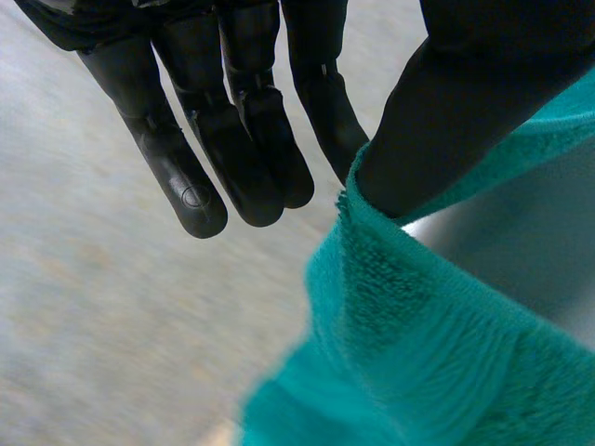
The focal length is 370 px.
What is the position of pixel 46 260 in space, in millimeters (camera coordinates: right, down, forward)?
(-412, 57, 593)

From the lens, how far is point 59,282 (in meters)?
0.593

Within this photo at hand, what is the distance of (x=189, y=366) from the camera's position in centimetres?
61.9

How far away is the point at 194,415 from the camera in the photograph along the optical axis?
612 mm

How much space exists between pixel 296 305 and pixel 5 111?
0.594m

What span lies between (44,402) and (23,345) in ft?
0.317

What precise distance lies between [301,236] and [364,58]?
0.391 meters

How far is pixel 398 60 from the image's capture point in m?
0.758

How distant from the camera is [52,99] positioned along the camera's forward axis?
24.41 inches

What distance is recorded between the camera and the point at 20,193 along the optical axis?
1.955 feet

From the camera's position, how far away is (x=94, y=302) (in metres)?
0.600

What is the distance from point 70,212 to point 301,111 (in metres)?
0.447

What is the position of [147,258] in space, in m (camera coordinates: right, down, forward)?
(-0.259, 0.056, 0.624)

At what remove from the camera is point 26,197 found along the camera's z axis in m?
0.597
